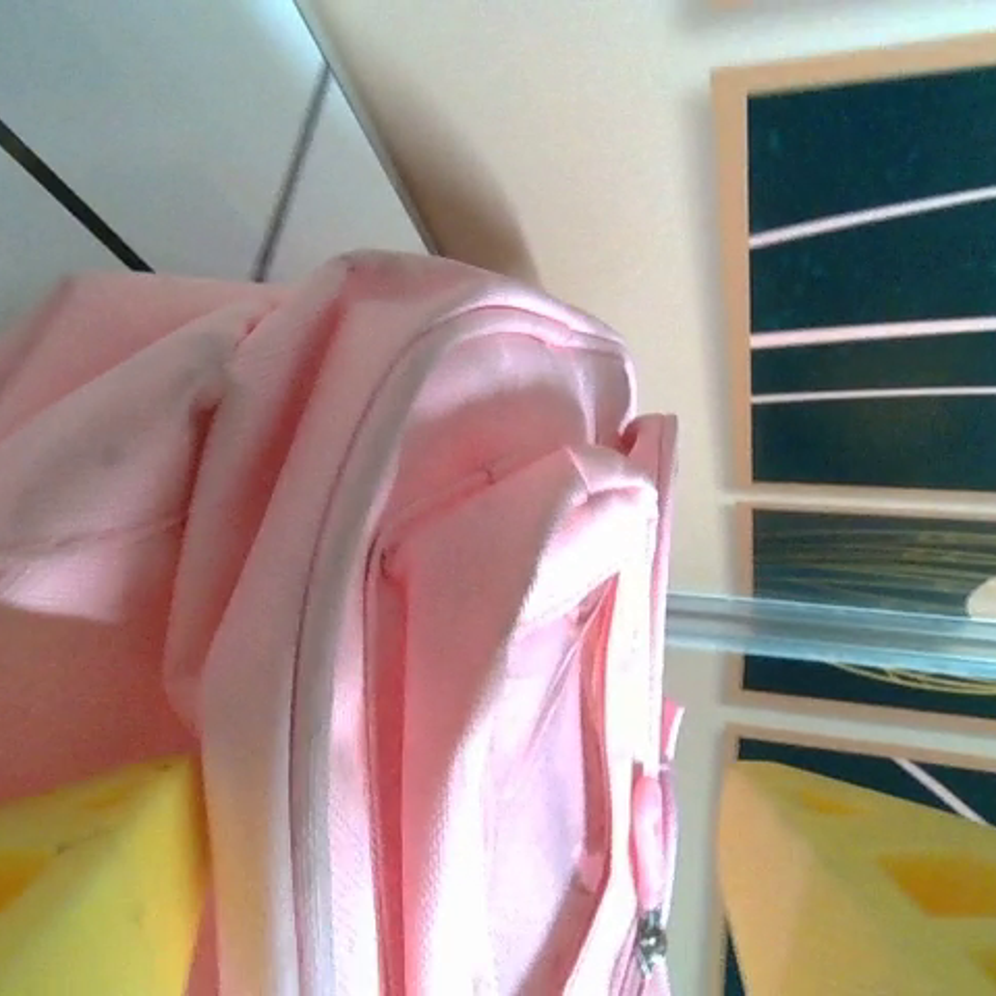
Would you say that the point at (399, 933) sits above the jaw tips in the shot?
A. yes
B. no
B

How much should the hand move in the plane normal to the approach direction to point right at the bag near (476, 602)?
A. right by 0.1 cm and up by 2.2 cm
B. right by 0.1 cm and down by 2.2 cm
A

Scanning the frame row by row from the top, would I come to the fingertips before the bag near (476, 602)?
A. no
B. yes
A

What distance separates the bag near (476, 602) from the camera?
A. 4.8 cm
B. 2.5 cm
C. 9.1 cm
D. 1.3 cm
C

